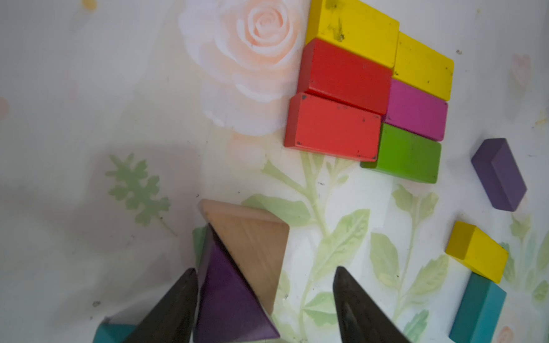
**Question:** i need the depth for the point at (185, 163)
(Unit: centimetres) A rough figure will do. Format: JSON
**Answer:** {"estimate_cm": 11}

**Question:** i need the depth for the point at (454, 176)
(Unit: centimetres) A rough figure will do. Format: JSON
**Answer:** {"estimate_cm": 19}

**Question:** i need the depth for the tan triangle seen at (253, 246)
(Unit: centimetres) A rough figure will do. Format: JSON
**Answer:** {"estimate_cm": 10}

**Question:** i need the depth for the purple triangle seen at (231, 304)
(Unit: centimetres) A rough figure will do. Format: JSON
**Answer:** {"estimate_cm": 10}

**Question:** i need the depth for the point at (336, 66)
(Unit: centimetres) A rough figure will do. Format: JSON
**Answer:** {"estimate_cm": 12}

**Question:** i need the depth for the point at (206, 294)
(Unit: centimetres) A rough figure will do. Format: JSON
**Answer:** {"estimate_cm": 9}

